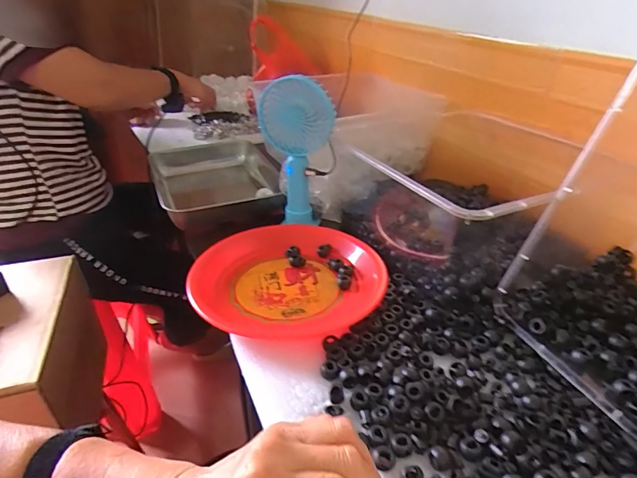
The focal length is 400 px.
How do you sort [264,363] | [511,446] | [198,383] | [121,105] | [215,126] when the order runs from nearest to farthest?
[511,446]
[264,363]
[121,105]
[215,126]
[198,383]

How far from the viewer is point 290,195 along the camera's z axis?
0.617m

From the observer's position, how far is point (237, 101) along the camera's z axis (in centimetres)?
109.3

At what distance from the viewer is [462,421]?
13.38 inches

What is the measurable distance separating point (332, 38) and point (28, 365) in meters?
0.853

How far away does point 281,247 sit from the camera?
0.567 meters

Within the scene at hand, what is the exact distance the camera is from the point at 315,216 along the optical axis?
0.629 metres

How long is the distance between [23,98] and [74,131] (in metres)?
0.115

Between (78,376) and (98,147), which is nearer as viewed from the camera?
(78,376)

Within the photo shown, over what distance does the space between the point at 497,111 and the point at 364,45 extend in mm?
340

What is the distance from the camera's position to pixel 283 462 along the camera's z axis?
0.238 m

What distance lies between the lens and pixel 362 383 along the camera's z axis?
1.209ft

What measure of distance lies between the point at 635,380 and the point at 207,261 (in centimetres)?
46.2

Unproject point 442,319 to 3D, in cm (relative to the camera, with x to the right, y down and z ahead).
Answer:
(13.2, 8.5, 42.8)

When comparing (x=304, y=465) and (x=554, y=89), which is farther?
(x=554, y=89)

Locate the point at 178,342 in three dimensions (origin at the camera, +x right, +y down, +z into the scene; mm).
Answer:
(-370, 272, 1064)

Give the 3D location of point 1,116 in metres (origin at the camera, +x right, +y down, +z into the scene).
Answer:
(-0.523, -0.203, 0.665)

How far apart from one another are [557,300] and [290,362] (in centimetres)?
28.6

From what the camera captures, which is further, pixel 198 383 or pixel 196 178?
pixel 198 383

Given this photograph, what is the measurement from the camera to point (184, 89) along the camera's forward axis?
39.96 inches

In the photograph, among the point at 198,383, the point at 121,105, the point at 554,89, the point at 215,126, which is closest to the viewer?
the point at 554,89

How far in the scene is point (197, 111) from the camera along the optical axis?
1023mm

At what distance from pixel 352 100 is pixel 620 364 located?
70.1 centimetres
